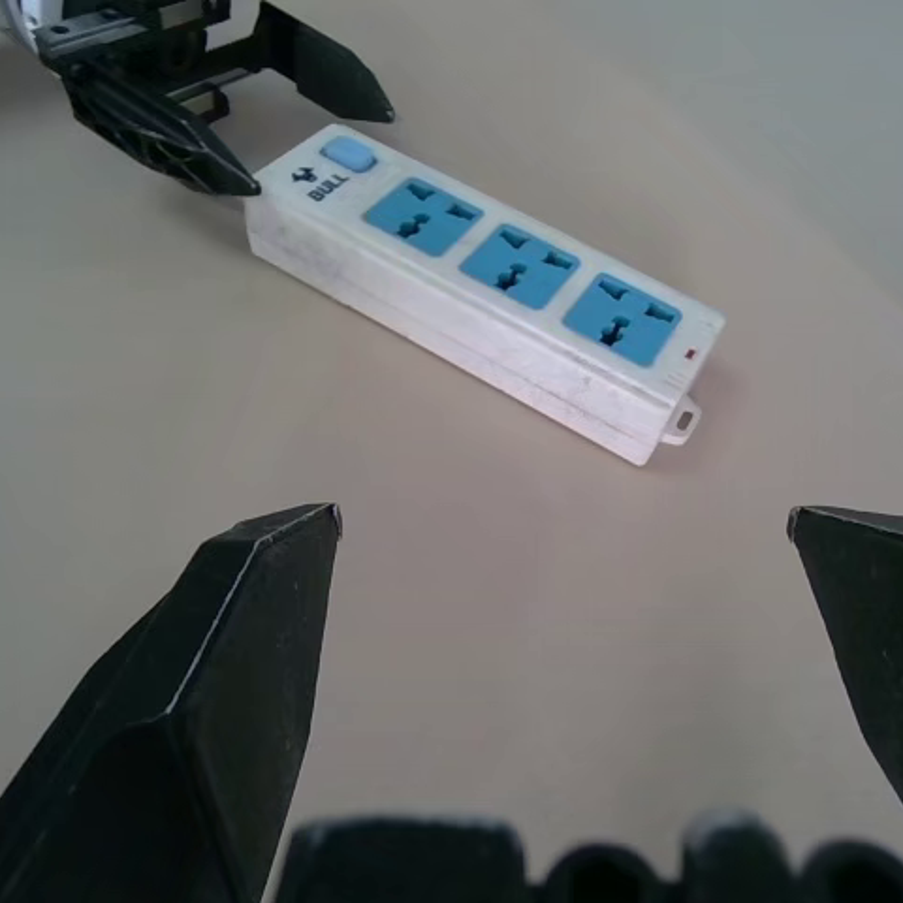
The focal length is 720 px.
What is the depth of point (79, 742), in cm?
5.6
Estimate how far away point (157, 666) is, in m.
0.061
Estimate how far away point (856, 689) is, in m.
0.086
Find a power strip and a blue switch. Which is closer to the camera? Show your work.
Power strip: pixel (499, 292), depth ≈ 24.3 cm
Blue switch: pixel (348, 151), depth ≈ 27.0 cm
Depths: 24.3 < 27.0
Closer: power strip
